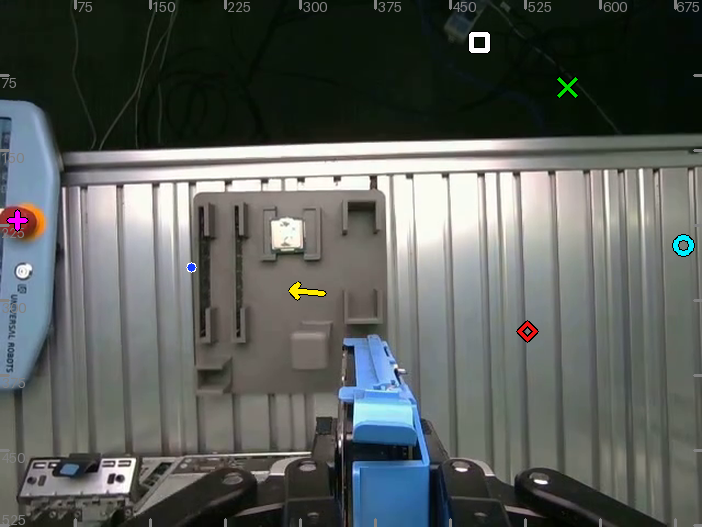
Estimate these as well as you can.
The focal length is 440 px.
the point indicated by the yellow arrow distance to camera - 47 centimeters.
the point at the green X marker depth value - 133 centimeters.
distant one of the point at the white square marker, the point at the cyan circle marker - The point at the white square marker.
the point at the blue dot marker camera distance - 48 centimeters.
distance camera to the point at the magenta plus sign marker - 42 centimeters.
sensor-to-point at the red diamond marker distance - 48 centimeters.
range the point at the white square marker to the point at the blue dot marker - 123 centimeters.
